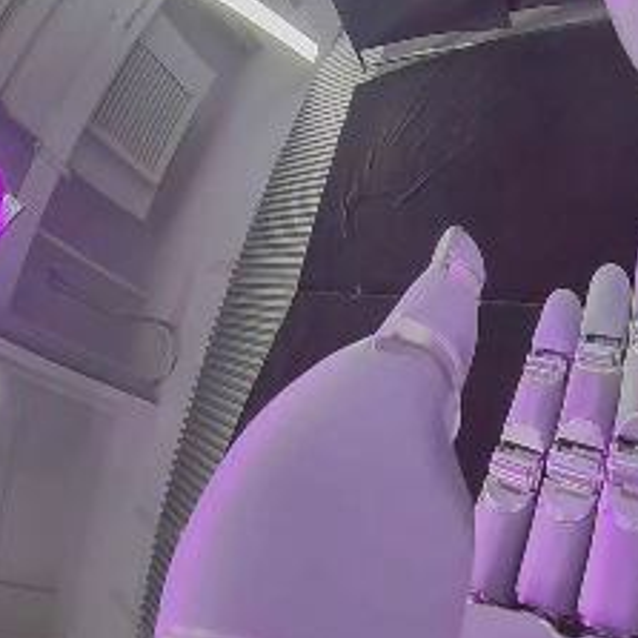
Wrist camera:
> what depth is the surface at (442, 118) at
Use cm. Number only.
113.3
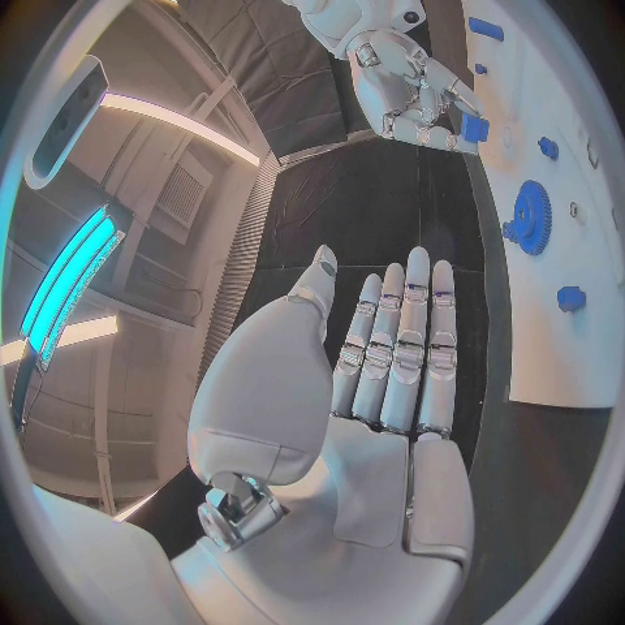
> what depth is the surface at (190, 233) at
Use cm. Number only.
175.6
